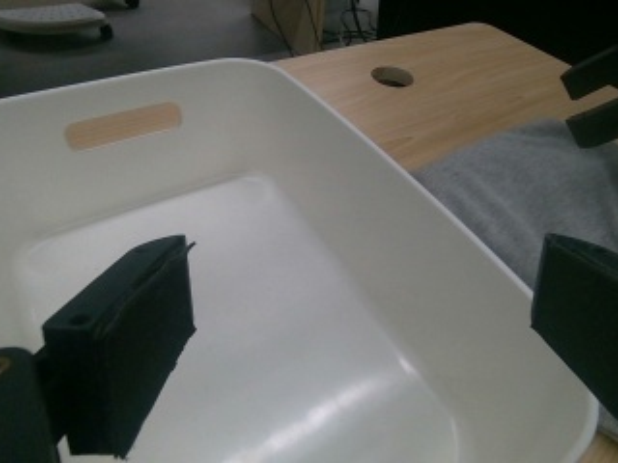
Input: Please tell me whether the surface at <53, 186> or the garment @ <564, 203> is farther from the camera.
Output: the garment @ <564, 203>
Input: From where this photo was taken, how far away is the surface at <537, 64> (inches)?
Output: 20.9 inches
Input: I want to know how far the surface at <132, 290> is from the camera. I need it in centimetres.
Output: 7.2 centimetres
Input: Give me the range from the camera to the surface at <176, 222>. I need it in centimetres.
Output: 30.3 centimetres
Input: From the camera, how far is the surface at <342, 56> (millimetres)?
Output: 502 millimetres
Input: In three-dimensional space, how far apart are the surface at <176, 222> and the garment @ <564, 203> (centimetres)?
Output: 29.2 centimetres
